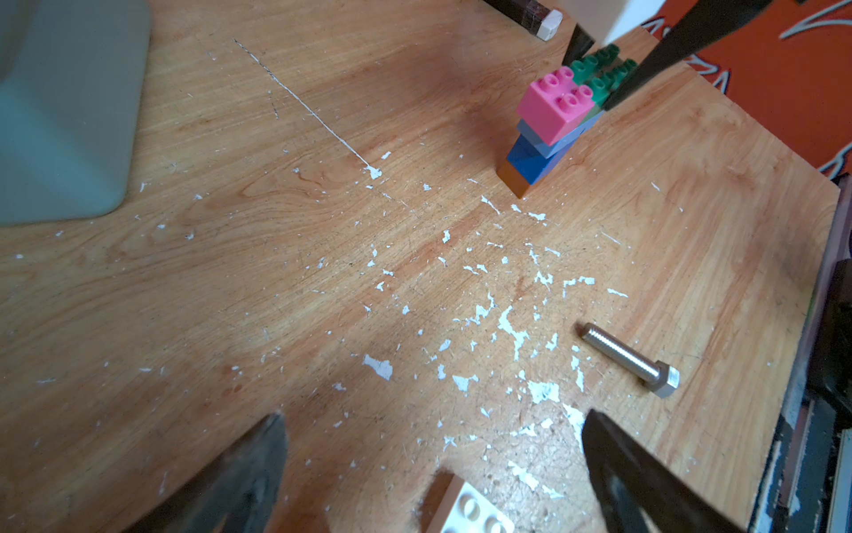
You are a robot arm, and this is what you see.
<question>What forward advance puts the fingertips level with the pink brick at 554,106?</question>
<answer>Something like 13.8 cm.</answer>
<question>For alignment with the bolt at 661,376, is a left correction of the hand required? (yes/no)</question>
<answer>No.</answer>
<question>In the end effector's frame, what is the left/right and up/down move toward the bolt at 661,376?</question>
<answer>You'd move 16.0 cm right and 7.5 cm down.</answer>
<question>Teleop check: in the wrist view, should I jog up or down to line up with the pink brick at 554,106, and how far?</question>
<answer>I'd say 8.3 cm up.</answer>
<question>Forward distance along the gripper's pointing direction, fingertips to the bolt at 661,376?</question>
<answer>About 8.8 cm.</answer>
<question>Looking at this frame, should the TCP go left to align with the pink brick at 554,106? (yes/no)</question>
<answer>No.</answer>
